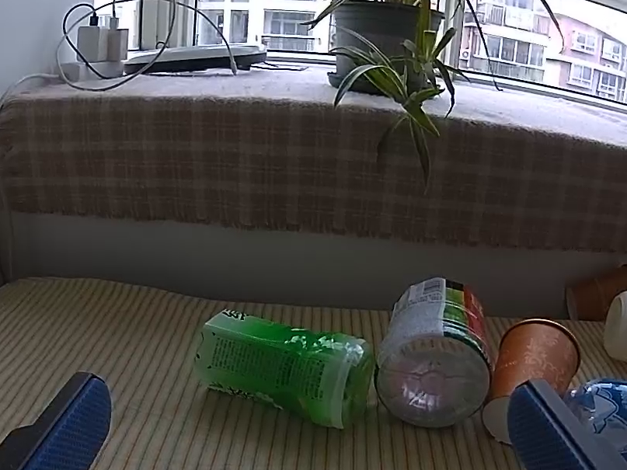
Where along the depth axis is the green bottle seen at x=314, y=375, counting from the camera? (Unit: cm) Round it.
about 30 centimetres
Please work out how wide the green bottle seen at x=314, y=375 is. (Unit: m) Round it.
about 0.06 metres
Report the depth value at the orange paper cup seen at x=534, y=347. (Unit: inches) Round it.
about 13 inches
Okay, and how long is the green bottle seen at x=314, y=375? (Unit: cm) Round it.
about 12 centimetres
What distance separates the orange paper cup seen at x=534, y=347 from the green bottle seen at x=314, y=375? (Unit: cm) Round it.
about 17 centimetres
